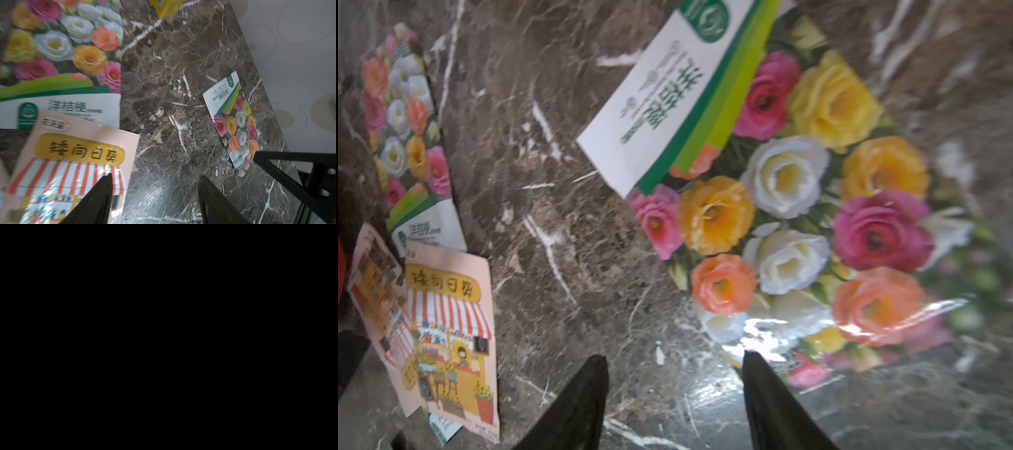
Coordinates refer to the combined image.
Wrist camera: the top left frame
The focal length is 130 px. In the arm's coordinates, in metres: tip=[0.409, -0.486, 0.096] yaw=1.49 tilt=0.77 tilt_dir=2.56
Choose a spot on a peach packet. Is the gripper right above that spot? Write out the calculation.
Peach packet: at (76, 154)
Going straight down, the gripper lands at: (129, 162)
Offset right in the image ≈ -0.060 m
Offset up in the image ≈ 0.014 m
Image right, in the arm's axes = (cos(yaw), sin(yaw)) = (cos(1.49), sin(1.49)) = (0.081, 0.997)
Image up, in the arm's axes = (-sin(yaw), cos(yaw)) = (-0.997, 0.081)
Move = offset right × image right + offset up × image up = -0.060 × (0.081, 0.997) + 0.014 × (-0.997, 0.081) = (-0.019, -0.059) m
Goal = tip + move = (0.409, -0.486) + (-0.019, -0.059) = (0.390, -0.545) m
Distance to move = √((-0.019)² + (-0.059)²) = 0.062 m
Lined up (within 0.02 m)? 0.062 ≥ 0.02, so no
